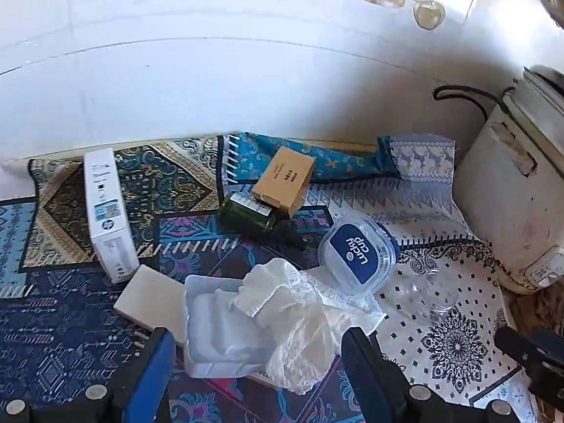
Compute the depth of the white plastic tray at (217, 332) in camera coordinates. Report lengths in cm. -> 19.8 centimeters.
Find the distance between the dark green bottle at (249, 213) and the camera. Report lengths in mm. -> 283 millimeters.
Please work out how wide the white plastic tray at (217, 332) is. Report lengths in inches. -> 2.1 inches.
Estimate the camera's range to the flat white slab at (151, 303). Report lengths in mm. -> 240 millimeters.
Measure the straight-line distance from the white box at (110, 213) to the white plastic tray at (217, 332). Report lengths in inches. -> 5.0 inches.
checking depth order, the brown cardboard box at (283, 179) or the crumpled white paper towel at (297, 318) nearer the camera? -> The crumpled white paper towel.
